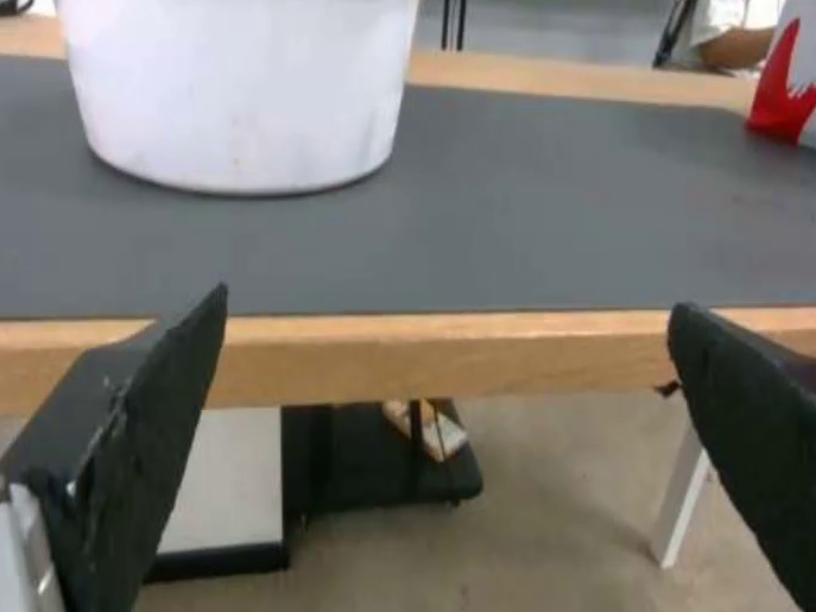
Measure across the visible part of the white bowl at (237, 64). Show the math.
Real size: about 18.2 cm
Opposite edges: (66, 45), (403, 83)
Apparent size = sqrt((403 - 66)^2 + (83 - 45)^2) = 339 px
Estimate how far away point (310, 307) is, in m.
0.241
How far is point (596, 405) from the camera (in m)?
1.711
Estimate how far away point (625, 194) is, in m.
0.388
